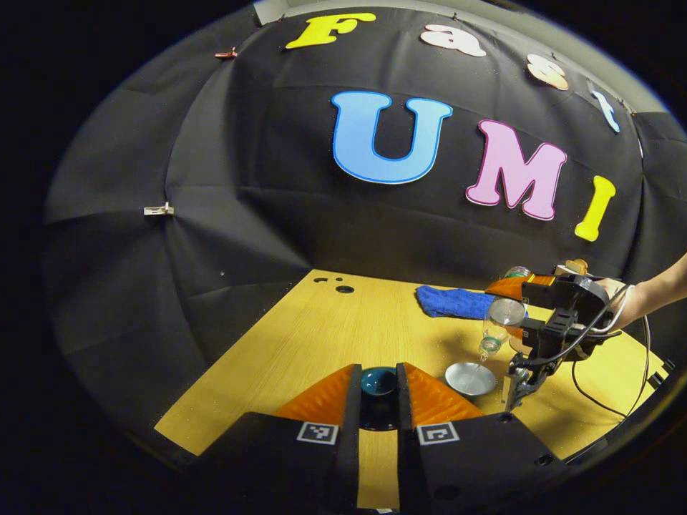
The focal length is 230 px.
**What's the camera's distance to the surface at (213, 260)? No need to be exact.**
~638 mm

**camera to the surface at (356, 105) distance pls
No need to be exact.**
~498 mm

**Could you estimate how far the surface at (388, 244) is from the camera? No need to be exact.**
~686 mm

**Between the blue cloth @ (452, 301) and the table @ (316, 336), what's the distance? No need to be exact.**
~385 mm

**What's the distance from my viewpoint to the dark lid @ (378, 383)? No need to be exact.**
~116 mm

**For this image, is the blue cloth @ (452, 301) less than 290 mm away from the camera? (yes/no)**
no

**Let me know the depth of the open cup @ (470, 378). No need to be exact.**
~264 mm

